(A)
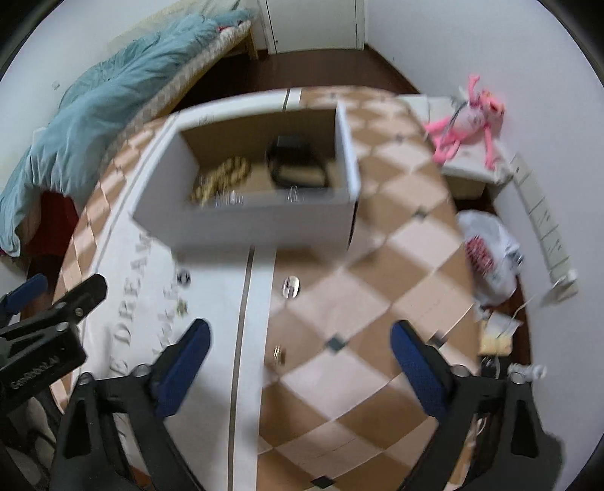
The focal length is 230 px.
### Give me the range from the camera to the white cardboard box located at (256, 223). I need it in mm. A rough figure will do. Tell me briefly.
Close to 165 millimeters.

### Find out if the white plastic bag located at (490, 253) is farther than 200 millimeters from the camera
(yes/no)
yes

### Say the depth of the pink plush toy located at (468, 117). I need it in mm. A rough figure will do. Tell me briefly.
Roughly 496 millimeters.

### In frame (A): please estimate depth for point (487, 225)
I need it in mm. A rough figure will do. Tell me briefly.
Looks like 507 millimeters.

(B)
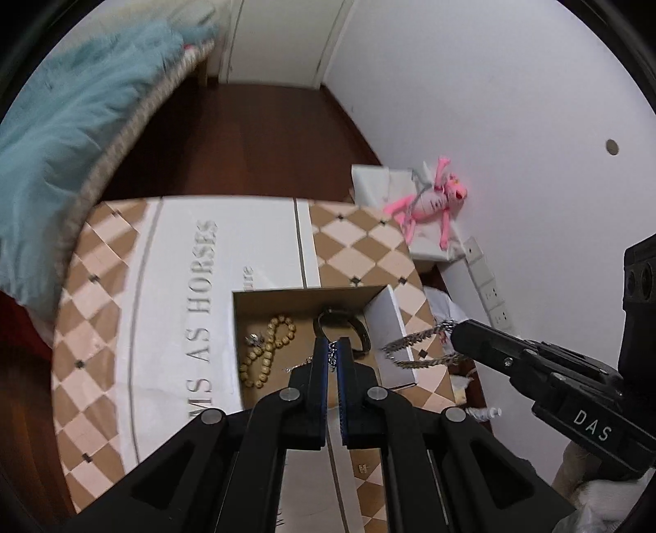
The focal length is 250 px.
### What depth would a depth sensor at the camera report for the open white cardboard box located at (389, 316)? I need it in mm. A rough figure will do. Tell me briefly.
280 millimeters, roughly.

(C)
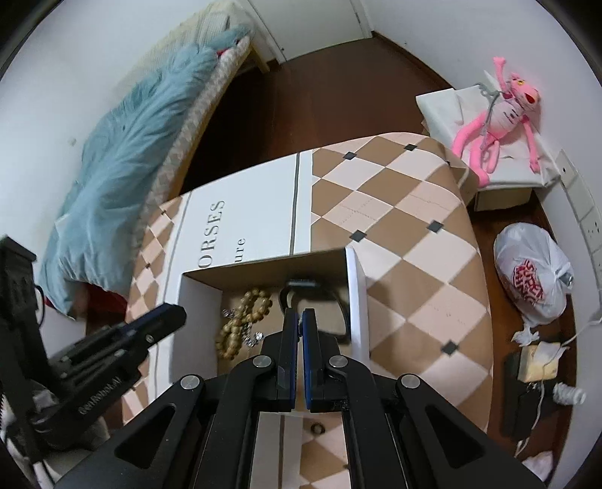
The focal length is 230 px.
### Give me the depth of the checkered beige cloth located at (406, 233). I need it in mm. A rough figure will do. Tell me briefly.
216 millimeters or so.

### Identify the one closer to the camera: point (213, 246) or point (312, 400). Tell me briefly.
Point (312, 400), by the look of it.

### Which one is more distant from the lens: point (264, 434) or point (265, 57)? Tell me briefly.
Point (265, 57) is more distant.

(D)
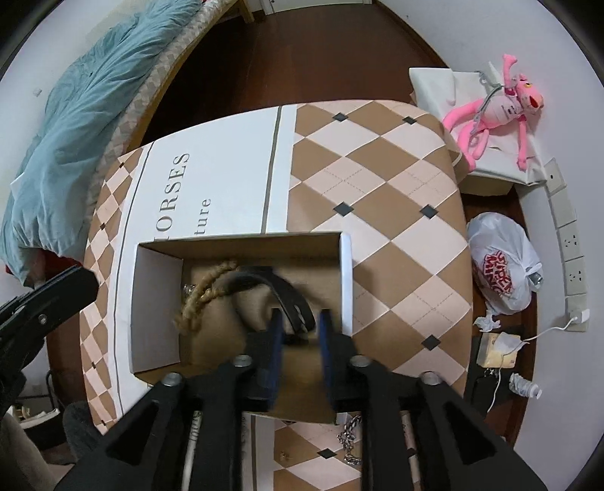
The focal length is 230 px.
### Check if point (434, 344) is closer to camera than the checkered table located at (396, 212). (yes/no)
yes

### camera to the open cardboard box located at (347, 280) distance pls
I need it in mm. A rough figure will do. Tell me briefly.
Close to 128 millimeters.

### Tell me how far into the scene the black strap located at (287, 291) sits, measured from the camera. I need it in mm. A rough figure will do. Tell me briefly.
163 millimeters from the camera.

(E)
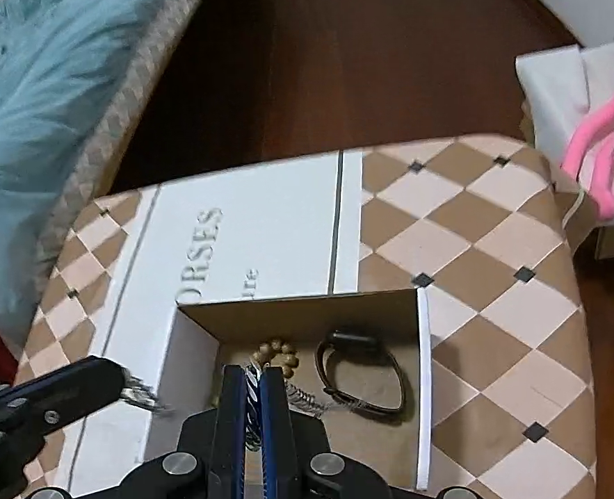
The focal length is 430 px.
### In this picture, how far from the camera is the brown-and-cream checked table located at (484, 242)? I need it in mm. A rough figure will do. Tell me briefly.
Approximately 329 millimeters.

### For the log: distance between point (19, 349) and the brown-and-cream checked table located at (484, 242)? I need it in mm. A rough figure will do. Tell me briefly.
~594 millimeters

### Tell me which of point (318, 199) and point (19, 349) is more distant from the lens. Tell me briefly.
point (19, 349)

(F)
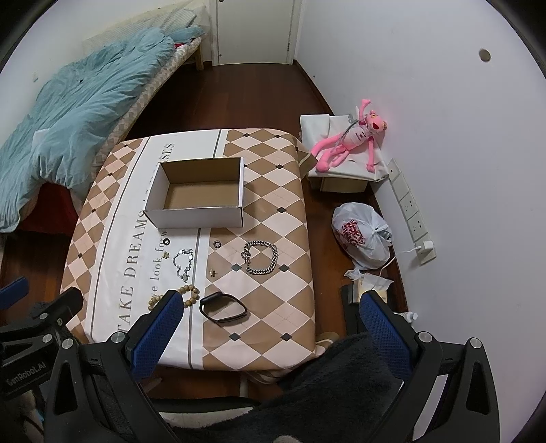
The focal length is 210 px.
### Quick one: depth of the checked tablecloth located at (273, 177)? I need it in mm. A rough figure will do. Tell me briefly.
I'd estimate 455 millimeters.

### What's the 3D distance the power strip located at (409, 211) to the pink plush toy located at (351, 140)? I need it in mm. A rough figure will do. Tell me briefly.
Just about 403 millimeters.

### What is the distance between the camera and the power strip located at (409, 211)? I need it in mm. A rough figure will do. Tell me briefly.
674 millimeters or so.

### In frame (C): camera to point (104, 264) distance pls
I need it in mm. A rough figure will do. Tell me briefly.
363 millimeters from the camera.

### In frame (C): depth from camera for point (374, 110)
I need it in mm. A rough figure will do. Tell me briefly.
919 millimeters.

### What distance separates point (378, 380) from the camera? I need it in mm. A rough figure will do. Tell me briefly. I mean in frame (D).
66 millimeters or so.

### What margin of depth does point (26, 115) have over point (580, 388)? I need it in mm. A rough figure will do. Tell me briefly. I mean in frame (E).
Around 288 millimeters, I think.

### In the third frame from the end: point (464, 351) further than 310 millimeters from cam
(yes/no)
no

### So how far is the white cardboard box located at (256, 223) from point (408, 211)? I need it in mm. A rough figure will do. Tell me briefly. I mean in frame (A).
Best guess: 143 millimeters.

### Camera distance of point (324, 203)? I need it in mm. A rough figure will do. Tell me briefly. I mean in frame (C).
Its depth is about 269 millimeters.

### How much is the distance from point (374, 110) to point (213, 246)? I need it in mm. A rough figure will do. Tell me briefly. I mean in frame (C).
Straight line: 1036 millimeters.

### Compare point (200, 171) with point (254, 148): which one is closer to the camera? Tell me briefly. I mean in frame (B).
I'd say point (200, 171).

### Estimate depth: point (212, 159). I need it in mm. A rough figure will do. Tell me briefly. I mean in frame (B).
1021 millimeters.

